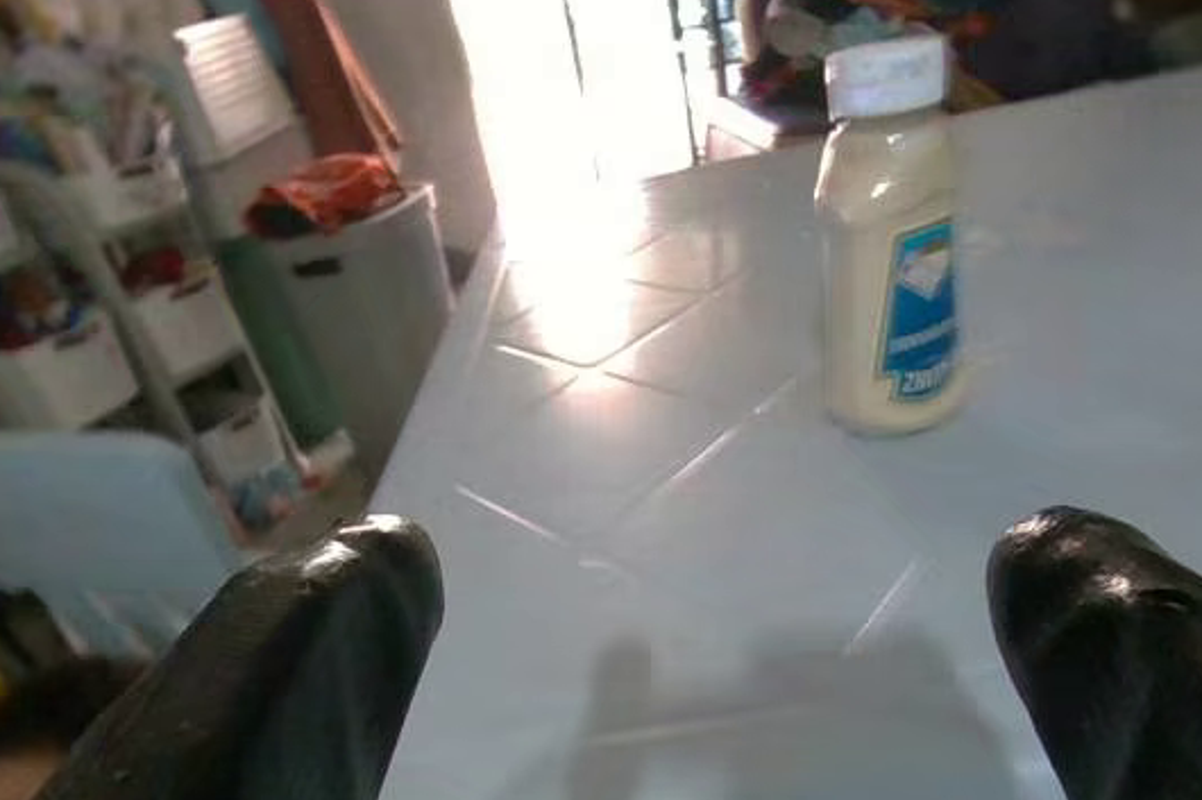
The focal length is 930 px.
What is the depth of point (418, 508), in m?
0.408
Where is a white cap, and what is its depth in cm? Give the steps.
Position in the image: (901, 73)
Endpoints: (828, 89), (945, 66)
Size in pixels = √((945 - 828)² + (89 - 66)²) = 119 px
Real size ≈ 3.8 cm
Distance from the camera = focal length · real size / size in pixels = 930 · 3.8 / 119 = 29.7 cm
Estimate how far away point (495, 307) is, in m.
0.635
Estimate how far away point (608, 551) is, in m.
0.349
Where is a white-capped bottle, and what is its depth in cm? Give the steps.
Position in the image: (885, 180)
Endpoints: (879, 43), (896, 432)
Size in pixels = √((896 - 879)² + (432 - 43)²) = 389 px
Real size ≈ 13.7 cm
Distance from the camera = focal length · real size / size in pixels = 930 · 13.7 / 389 = 32.8 cm
